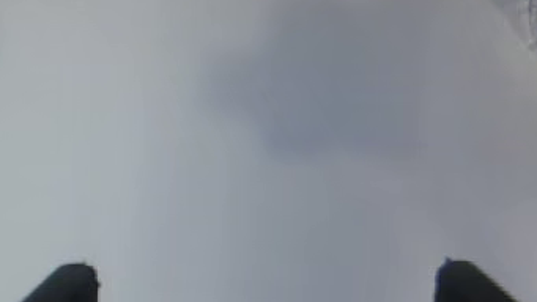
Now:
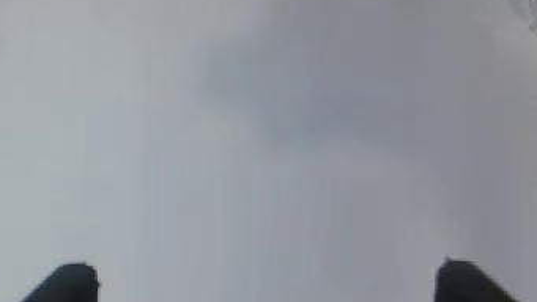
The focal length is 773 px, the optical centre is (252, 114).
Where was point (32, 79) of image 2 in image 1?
[32, 95]
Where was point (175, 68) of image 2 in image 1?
[175, 85]
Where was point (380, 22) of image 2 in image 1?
[379, 40]
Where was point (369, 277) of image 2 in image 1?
[368, 295]
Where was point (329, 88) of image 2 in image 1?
[329, 106]
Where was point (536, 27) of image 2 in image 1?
[535, 46]
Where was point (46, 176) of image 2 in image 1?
[45, 193]
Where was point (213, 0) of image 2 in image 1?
[213, 18]
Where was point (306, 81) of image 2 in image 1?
[305, 98]
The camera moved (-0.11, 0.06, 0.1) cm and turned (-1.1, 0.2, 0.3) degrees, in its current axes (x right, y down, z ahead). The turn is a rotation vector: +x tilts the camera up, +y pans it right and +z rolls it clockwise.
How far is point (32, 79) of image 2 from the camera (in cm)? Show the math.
Same point in image 1: (32, 95)
Lens distortion: small
With the camera's turn undone = (32, 95) rotated by (1.1, -0.2, -0.3) degrees = (29, 81)
Disparity in x = 29 - 32 = -3 px, too small to triangulate
Depth ≈ 27.9 cm
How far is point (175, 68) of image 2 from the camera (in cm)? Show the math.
Same point in image 1: (175, 85)
Lens distortion: small
With the camera's turn undone = (175, 85) rotated by (1.1, -0.2, -0.3) degrees = (172, 71)
Disparity in x = 172 - 175 = -3 px, too small to triangulate
Depth ≈ 28.9 cm
